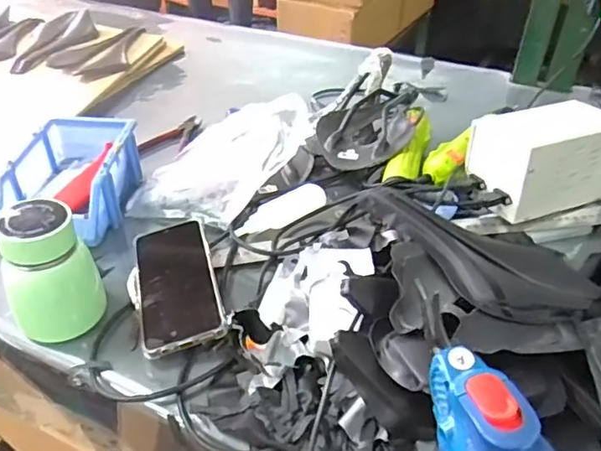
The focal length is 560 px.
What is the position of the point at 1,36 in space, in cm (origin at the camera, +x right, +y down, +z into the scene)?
(-57.2, -36.2, 104.8)

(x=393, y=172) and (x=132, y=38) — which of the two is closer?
(x=393, y=172)

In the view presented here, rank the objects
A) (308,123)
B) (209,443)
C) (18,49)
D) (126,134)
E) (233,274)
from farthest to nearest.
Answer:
(18,49), (308,123), (126,134), (233,274), (209,443)

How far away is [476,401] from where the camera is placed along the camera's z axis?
21.9 centimetres

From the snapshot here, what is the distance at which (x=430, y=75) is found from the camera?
98.5 centimetres

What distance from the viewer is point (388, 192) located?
611 millimetres

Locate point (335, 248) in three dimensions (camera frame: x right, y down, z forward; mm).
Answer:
(36, 24, 578)

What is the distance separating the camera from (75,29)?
1060 millimetres

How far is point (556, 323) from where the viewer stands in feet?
1.578

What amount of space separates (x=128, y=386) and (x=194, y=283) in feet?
0.365

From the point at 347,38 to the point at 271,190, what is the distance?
4.429 feet

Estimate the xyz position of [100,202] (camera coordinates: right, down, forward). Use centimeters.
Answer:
(-22.0, -2.5, 60.6)

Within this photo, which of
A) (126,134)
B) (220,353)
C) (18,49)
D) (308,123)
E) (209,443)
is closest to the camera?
(209,443)

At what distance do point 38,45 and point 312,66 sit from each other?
1.638ft

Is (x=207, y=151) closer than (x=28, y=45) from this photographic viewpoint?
Yes

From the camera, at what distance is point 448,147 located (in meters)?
0.709

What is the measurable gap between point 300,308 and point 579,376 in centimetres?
23.6

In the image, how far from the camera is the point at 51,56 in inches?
37.14

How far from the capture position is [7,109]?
0.959 meters

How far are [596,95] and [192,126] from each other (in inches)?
25.59

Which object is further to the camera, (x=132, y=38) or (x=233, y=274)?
(x=132, y=38)

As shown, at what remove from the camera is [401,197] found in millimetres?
609

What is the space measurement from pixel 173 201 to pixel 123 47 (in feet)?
1.597
